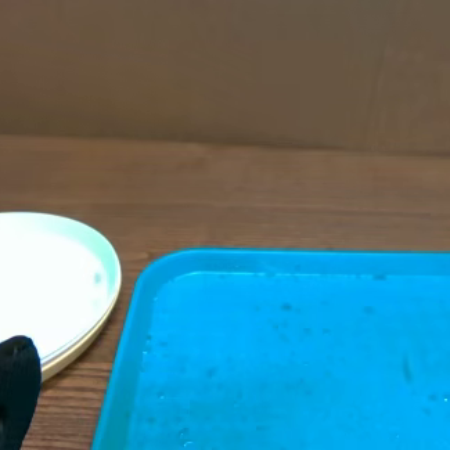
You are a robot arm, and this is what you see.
So is the tray at [294, 348] left of the fingers, or right of them? Reply in plain English. To bring the tool in line with the tray at [294, 348], nudge it right.
